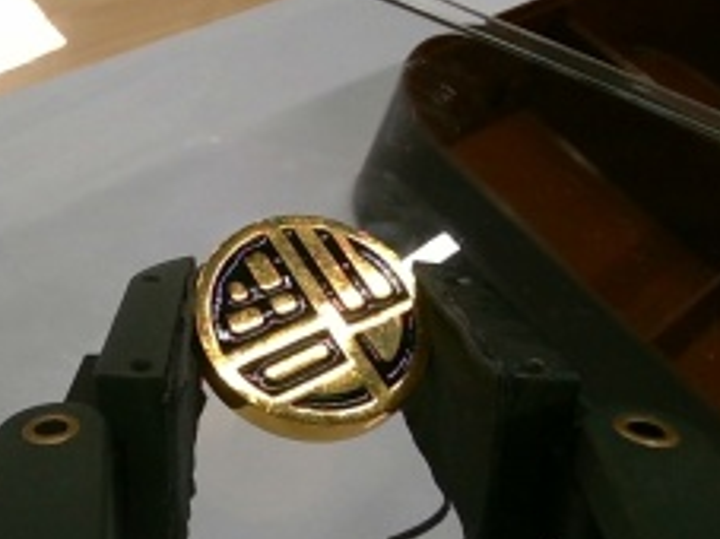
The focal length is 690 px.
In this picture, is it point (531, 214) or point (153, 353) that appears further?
point (531, 214)

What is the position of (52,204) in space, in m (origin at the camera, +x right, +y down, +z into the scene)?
(-0.117, -0.025, 0.249)

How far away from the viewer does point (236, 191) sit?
0.912 ft

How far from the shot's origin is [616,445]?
0.071m

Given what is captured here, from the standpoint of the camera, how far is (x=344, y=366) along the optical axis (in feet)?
0.296

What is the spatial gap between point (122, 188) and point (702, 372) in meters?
0.238

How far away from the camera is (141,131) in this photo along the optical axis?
28.2 cm

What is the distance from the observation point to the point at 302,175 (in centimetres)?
29.3

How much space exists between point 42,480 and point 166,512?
19 mm

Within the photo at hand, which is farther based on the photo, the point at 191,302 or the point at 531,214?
the point at 531,214

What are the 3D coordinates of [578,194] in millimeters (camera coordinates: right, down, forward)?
(96, -33, 330)

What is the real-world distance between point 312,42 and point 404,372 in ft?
0.941

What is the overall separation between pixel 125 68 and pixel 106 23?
39mm

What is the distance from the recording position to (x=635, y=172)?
330 mm

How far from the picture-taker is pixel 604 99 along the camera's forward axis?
1.078 ft

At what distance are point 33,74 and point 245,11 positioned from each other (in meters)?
0.114

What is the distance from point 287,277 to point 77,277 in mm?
164

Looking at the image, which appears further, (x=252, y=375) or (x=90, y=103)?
(x=90, y=103)

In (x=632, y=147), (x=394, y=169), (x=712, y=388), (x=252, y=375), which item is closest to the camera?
(x=252, y=375)

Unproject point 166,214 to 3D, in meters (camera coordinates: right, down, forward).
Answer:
(-0.076, -0.022, 0.262)

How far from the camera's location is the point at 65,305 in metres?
0.227

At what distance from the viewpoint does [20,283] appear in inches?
8.90

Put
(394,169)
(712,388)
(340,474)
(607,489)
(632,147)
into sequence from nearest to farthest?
(607,489)
(340,474)
(394,169)
(712,388)
(632,147)
